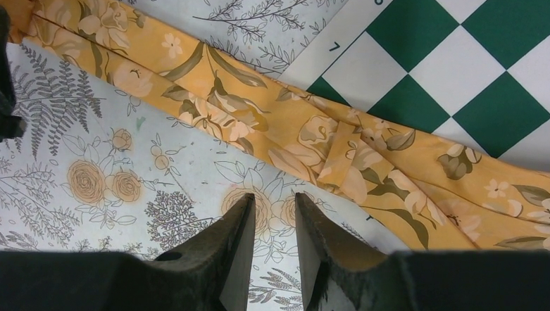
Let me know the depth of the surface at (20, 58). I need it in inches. around 10.0 inches
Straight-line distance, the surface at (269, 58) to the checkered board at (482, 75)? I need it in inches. around 5.1 inches
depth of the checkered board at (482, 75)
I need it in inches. around 6.9 inches
